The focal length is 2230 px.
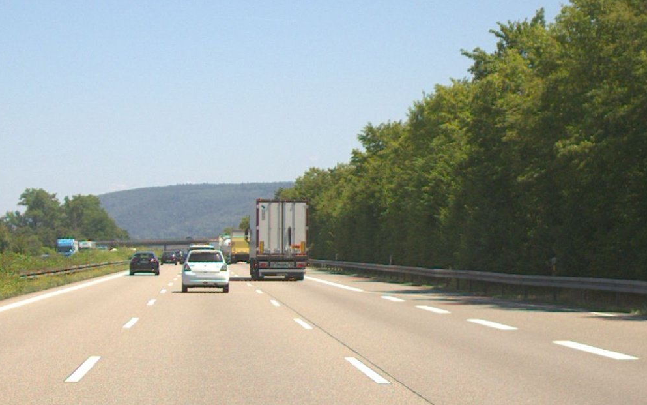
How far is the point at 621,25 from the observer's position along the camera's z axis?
6325 centimetres

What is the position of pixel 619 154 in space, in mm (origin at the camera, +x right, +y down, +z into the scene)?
(7654, -1219, 58085)

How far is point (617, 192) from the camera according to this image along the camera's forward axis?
219 feet

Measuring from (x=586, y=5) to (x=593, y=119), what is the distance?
577 centimetres

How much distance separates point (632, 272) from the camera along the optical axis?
6225cm

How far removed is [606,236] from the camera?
6880 cm

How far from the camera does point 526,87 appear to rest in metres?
78.9

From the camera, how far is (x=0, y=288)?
6033 cm

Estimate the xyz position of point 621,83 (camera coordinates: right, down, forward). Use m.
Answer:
(8.37, -3.33, 63.38)

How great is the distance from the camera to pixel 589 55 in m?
64.3

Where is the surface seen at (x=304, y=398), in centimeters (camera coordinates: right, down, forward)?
(-19, 200, 2291)

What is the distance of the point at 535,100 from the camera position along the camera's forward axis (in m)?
75.0

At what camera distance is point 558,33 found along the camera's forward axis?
68.5 meters

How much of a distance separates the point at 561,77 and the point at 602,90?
3148 millimetres

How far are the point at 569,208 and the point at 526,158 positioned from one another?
15.1 ft
